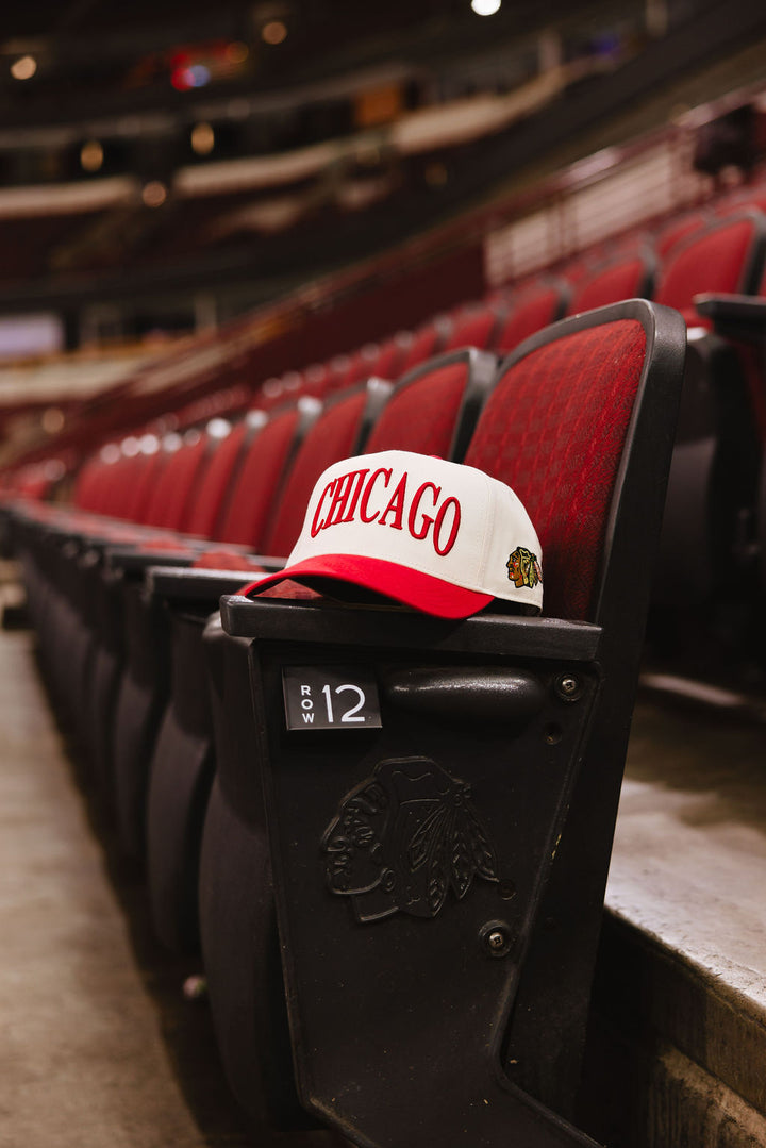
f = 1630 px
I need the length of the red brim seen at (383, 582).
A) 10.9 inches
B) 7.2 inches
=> B) 7.2 inches
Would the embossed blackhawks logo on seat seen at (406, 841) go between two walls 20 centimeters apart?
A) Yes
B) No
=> A) Yes
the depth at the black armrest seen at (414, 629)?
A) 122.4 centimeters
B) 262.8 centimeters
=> A) 122.4 centimeters
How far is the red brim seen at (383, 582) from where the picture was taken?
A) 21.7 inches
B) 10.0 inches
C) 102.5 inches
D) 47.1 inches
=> D) 47.1 inches
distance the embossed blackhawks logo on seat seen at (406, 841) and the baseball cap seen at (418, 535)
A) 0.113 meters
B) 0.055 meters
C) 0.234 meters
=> C) 0.234 meters
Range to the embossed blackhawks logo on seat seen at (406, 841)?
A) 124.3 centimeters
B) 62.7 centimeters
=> A) 124.3 centimeters
